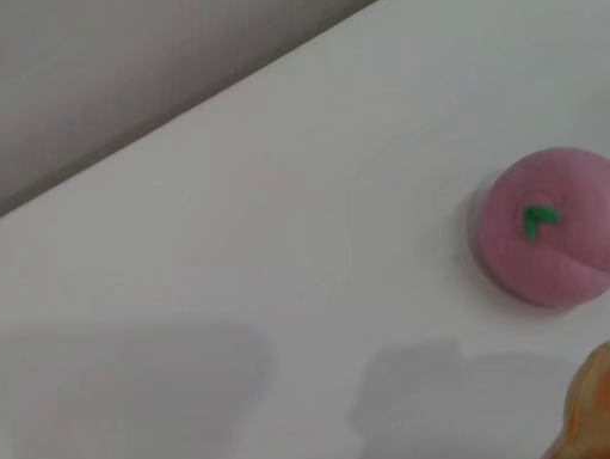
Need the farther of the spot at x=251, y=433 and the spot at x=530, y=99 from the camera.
the spot at x=530, y=99
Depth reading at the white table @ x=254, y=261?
30.4 cm
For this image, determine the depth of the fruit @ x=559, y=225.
28.1 cm
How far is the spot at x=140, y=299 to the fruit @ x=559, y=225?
16.7 cm
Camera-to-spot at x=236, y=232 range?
31.1 cm
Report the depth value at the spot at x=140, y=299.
29.0 cm
